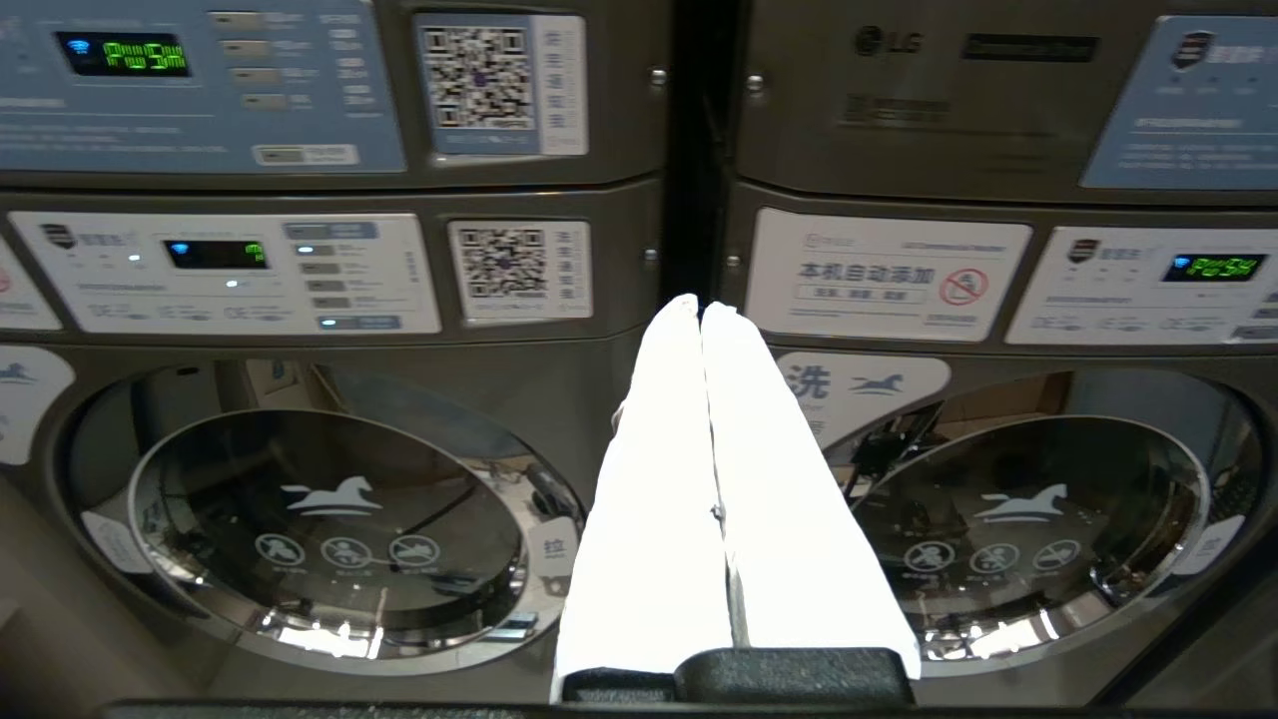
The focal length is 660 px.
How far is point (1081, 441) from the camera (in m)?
0.64
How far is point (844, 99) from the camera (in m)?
0.41
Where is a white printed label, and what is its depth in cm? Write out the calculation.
Position in the image: (854, 276)
Endpoints: (751, 268), (1007, 286)
Span in the image = √((1007 − 751)² + (286 − 268)²) = 257 px
True span ≈ 19.2 cm
Depth = focal length × true span ÷ span in the image = 660 × 19.2 ÷ 257 = 49.3 cm
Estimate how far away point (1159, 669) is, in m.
0.97
